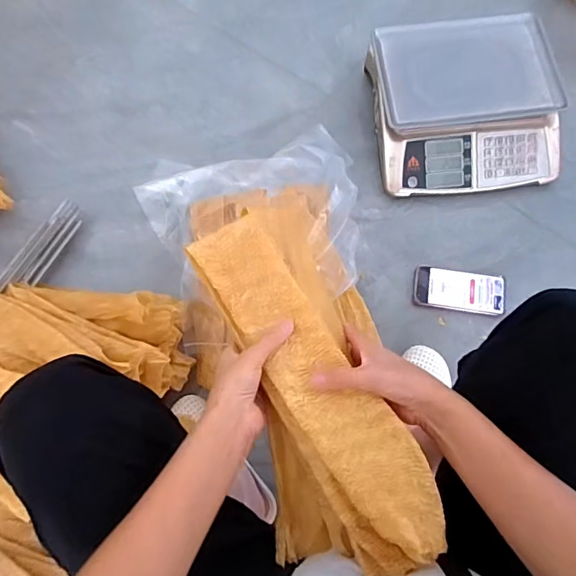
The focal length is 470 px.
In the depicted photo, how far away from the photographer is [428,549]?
374mm

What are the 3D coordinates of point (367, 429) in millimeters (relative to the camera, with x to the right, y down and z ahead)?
(72, 128, 423)

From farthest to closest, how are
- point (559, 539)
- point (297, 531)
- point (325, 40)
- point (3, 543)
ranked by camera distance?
1. point (325, 40)
2. point (3, 543)
3. point (297, 531)
4. point (559, 539)

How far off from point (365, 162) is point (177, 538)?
31.14 inches

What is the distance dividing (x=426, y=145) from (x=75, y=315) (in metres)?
0.69

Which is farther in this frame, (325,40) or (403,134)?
(325,40)

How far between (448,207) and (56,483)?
0.79m

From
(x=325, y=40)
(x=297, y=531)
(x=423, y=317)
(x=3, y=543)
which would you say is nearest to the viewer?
(x=297, y=531)

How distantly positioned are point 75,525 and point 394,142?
0.78 metres

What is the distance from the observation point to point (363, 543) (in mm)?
399

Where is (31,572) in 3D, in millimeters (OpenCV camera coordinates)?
(-318, 352, 577)

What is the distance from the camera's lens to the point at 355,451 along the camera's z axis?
1.344ft

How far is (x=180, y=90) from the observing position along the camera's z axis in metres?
1.01

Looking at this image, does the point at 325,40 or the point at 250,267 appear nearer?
the point at 250,267

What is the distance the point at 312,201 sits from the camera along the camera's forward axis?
86.2 centimetres

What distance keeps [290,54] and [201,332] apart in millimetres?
628

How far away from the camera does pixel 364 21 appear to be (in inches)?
41.93

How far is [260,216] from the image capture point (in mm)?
515

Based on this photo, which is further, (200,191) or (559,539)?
(200,191)

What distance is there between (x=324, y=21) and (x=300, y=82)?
0.19 metres

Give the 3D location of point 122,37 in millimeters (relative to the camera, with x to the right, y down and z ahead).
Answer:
(-372, -562, 1046)

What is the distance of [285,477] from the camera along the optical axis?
473 mm

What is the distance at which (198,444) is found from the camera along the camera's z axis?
1.299ft
